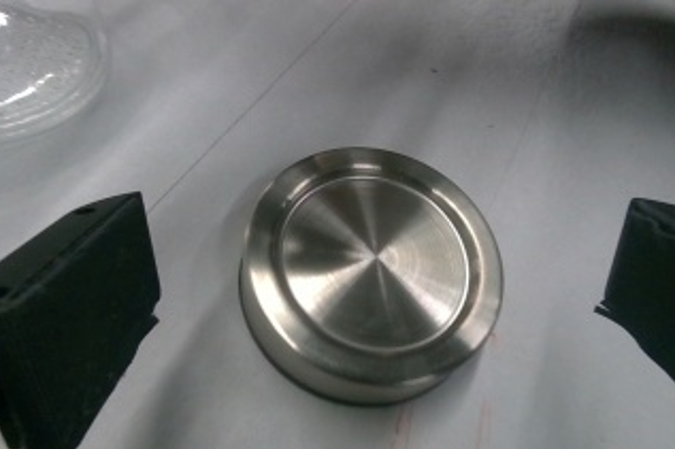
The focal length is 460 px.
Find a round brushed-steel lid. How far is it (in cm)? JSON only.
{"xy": [373, 273], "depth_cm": 12.3}
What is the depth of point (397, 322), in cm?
11.8
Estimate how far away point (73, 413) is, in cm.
6.5
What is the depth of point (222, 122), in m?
0.159
